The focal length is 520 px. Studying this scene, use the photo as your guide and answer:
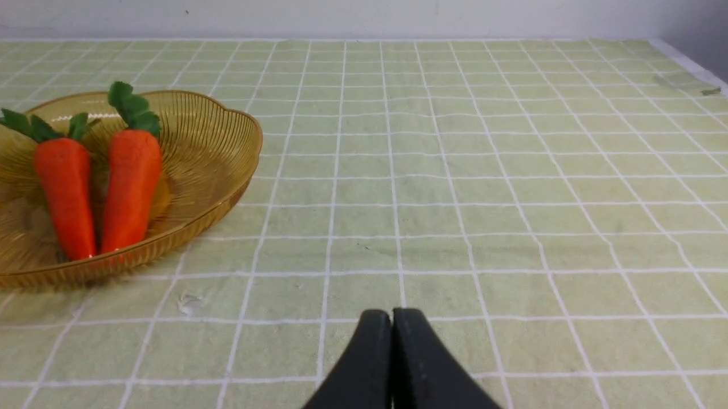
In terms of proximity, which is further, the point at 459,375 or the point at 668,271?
the point at 668,271

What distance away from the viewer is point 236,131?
0.453m

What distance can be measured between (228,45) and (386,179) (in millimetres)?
402

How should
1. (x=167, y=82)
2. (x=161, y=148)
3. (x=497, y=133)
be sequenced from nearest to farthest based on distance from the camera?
(x=161, y=148) → (x=497, y=133) → (x=167, y=82)

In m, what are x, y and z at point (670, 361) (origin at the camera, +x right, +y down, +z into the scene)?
(0.168, 0.087, 0.281)

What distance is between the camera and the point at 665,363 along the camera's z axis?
28.0cm

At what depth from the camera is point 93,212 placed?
1.228 feet

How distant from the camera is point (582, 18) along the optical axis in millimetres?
737

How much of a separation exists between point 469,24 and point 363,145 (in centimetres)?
35.7

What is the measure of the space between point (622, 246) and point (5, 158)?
480 mm

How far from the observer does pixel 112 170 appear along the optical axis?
1.261 feet

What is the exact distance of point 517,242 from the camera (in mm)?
368

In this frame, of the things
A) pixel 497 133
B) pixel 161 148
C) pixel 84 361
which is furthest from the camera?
pixel 497 133

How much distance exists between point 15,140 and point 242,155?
0.186 metres

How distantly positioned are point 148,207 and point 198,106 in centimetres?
13.7

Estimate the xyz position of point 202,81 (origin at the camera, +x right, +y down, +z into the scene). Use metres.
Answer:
(-0.189, -0.145, 0.619)

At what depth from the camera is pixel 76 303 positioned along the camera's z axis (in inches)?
12.54

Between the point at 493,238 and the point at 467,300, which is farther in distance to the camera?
the point at 493,238

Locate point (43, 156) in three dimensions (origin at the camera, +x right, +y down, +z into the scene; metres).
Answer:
(-0.238, -0.036, 0.392)

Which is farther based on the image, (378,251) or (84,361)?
(378,251)

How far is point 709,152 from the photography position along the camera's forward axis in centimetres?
47.6

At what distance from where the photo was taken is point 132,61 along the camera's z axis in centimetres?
67.0

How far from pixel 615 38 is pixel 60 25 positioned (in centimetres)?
79.0
